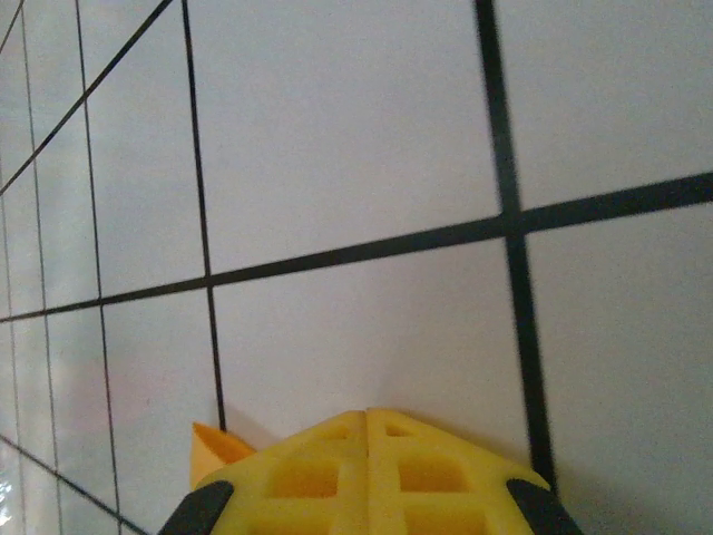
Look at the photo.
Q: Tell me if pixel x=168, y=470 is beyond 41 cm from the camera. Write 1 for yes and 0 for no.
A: 0
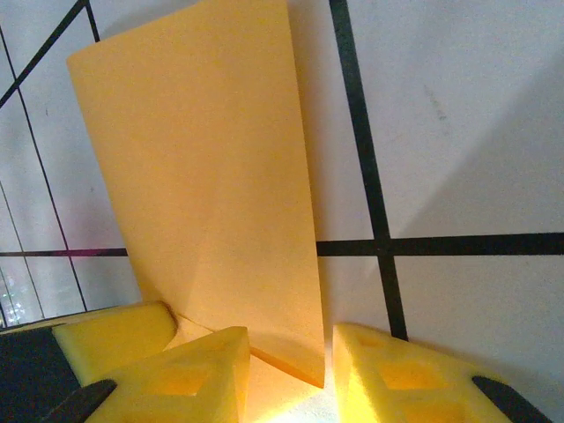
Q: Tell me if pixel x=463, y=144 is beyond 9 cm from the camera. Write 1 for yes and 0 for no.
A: 0
